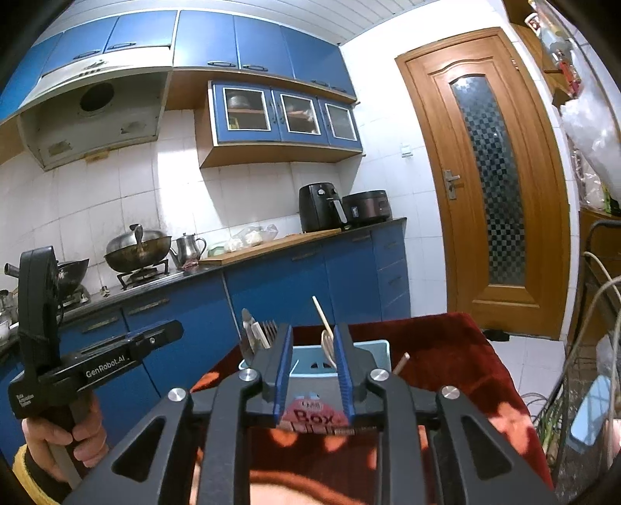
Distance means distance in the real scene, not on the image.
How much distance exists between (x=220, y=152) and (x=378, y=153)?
108.0 centimetres

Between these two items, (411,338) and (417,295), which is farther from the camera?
(417,295)

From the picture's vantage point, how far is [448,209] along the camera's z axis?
1.262 metres

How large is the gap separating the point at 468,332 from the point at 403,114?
58.25 inches

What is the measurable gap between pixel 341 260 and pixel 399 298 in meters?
0.650

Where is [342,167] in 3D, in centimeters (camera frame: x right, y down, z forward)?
(25.0, -81.7, 177.4)

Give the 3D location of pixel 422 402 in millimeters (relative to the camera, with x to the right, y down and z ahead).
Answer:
(39, 46, 68)

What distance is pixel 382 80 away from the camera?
124.4 centimetres

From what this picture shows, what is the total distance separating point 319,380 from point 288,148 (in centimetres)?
130.0

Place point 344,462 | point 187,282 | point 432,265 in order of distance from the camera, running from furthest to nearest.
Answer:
point 432,265 → point 187,282 → point 344,462

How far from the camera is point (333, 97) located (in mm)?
1348

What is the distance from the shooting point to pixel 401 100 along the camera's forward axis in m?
1.216

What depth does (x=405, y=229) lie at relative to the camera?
154.5 cm

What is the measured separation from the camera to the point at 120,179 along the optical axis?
2.880 ft

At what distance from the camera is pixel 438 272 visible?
1.435 meters

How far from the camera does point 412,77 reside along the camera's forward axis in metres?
1.083

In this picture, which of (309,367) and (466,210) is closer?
(309,367)

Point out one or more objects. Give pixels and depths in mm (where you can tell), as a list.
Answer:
- box (375, 350)
- spoon (328, 340)
- wok (136, 249): 681 mm
